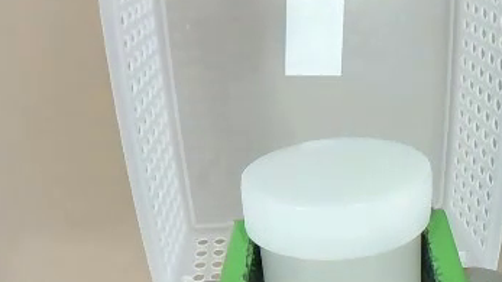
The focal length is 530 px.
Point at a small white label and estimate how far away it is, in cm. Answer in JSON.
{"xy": [314, 18], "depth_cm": 31.6}
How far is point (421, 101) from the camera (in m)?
0.343
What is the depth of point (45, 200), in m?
0.337
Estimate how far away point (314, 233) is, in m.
0.122
